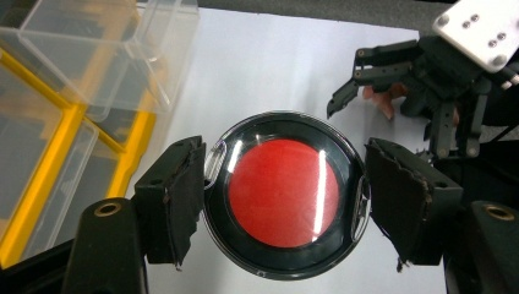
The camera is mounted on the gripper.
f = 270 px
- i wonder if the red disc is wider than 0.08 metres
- no
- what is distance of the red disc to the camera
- 0.084 metres
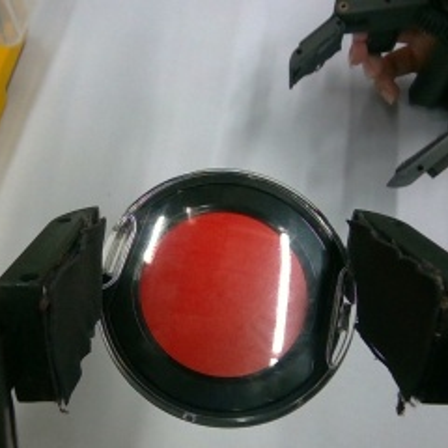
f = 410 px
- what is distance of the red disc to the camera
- 0.085 metres
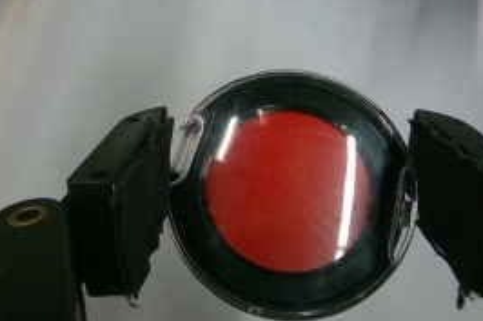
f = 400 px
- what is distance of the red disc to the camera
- 0.084 metres
